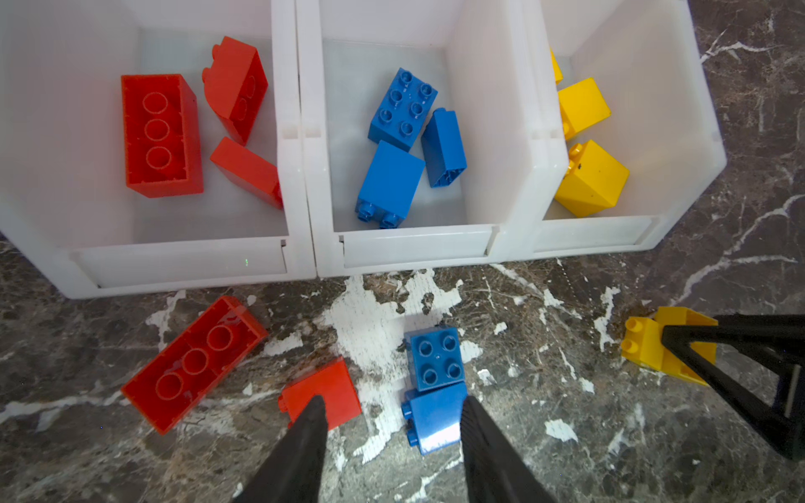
Is a rightward sweep from the image centre the one that risks meeting the long red brick at pixel (194, 364)?

no

A vertical partition drawn in the image halfway between the square blue brick at pixel (435, 358) and the long red brick at pixel (194, 364) splits the picture in two. Which part holds the long red brick at pixel (194, 364): left or right?

left

